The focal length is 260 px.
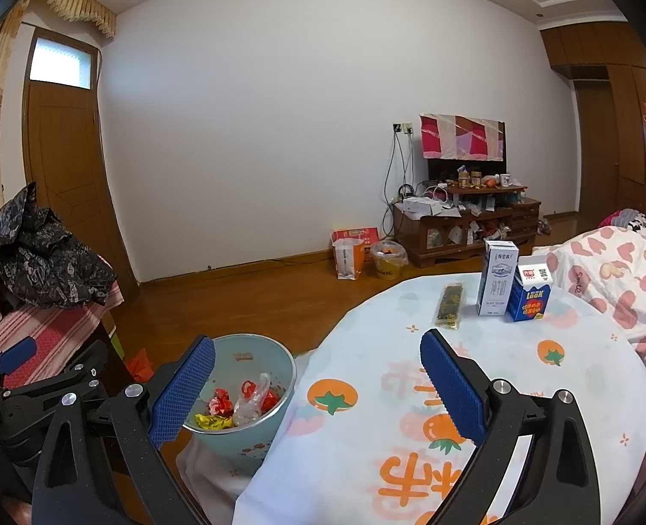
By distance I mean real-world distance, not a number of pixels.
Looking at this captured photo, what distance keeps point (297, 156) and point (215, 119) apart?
0.715m

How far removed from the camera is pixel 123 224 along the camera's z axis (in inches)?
72.16

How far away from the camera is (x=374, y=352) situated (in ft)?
1.221

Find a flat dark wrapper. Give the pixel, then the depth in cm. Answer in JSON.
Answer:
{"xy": [450, 305], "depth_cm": 43.2}

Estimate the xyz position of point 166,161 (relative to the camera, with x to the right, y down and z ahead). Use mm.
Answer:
(-1245, -806, 1730)

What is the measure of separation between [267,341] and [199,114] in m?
1.946

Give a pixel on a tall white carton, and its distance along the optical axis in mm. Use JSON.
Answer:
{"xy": [497, 280], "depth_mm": 377}

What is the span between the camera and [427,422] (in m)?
0.251

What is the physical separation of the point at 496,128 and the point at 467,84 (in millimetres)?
490

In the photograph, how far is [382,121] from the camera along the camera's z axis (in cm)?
186.7

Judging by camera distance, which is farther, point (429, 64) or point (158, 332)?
point (429, 64)

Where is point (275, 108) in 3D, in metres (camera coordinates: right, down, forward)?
(-0.348, -1.162, 1.727)

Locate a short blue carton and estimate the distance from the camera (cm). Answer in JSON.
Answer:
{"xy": [530, 295], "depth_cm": 34.7}

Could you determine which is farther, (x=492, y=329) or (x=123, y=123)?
(x=123, y=123)

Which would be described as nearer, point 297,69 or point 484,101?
point 297,69

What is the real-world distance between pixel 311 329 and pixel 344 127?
4.900 ft

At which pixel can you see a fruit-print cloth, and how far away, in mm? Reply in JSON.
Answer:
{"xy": [404, 323], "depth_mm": 426}

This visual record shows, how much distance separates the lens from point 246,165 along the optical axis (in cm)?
186.5

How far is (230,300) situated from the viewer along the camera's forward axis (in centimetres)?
180.5

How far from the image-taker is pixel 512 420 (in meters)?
0.049

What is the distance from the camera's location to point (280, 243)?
216.2 cm
